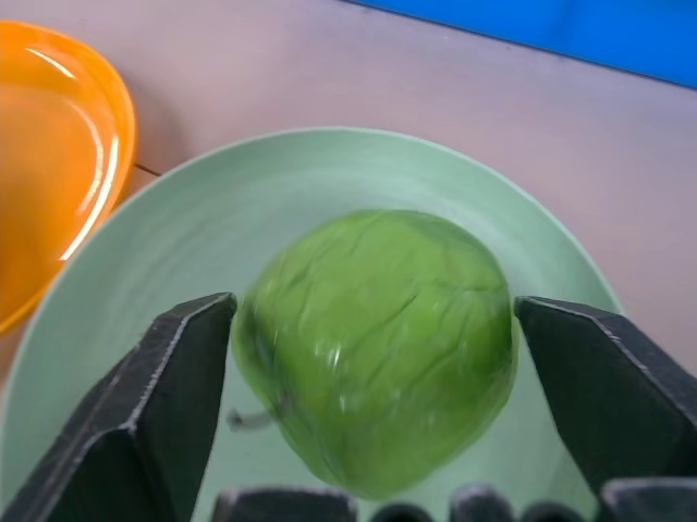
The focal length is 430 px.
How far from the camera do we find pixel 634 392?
6.5cm

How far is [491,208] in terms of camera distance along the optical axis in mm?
174

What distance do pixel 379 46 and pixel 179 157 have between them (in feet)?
0.440

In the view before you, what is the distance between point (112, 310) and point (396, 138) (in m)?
0.130

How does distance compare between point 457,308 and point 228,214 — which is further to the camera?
point 228,214

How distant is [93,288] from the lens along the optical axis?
0.147m

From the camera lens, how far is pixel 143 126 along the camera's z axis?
0.214m

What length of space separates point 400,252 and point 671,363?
0.049 metres

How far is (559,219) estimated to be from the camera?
18.9 cm

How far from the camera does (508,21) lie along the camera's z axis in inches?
9.41

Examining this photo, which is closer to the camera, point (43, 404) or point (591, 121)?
point (43, 404)

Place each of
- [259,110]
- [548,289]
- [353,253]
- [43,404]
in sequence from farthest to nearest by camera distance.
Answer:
[259,110], [548,289], [43,404], [353,253]

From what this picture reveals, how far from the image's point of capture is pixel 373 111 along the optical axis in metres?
0.222

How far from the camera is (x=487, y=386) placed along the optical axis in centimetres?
8.8

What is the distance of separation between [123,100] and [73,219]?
0.057 metres

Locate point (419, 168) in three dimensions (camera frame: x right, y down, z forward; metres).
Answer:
(0.033, -0.040, 0.184)

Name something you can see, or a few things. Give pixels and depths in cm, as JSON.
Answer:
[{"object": "tan table", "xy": [326, 76], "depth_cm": 23.6}, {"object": "yellow plate", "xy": [54, 163], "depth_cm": 19.6}, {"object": "pale mint green plate", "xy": [163, 261], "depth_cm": 16.3}]

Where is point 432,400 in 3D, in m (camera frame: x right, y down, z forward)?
(0.017, 0.027, 0.082)
